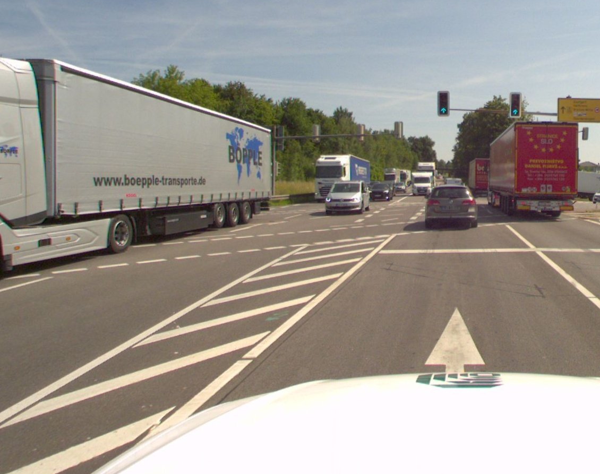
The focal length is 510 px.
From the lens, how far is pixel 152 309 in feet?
24.1

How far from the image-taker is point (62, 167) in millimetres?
11960

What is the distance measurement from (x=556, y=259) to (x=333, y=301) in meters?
4.81

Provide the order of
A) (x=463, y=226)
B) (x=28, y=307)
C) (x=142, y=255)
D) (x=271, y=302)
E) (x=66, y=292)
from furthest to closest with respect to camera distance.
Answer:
1. (x=463, y=226)
2. (x=142, y=255)
3. (x=66, y=292)
4. (x=28, y=307)
5. (x=271, y=302)

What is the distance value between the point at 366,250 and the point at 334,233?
4298mm

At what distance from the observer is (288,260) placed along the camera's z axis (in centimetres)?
1109

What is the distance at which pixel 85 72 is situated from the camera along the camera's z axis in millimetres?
12370

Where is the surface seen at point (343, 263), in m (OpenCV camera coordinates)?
(0.91, 0.51, 10.24)

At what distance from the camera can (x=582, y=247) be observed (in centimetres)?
1084

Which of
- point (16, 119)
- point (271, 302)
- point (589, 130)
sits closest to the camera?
point (271, 302)

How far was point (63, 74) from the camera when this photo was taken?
11915 millimetres

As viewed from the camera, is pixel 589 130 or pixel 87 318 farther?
pixel 589 130

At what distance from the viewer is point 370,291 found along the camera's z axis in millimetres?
7386

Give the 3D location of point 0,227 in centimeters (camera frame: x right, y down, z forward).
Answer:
(-501, -25, 1112)

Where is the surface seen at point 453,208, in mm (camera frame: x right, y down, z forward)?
(4781, -824, 15526)

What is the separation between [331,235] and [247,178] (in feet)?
22.6

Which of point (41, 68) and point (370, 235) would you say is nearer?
point (41, 68)

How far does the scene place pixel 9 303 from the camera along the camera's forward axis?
866 cm

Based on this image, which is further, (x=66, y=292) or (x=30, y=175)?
(x=30, y=175)

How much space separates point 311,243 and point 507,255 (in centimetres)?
556

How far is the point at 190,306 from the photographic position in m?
7.44

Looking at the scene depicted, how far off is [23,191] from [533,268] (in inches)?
363

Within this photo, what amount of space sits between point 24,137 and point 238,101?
7224 centimetres
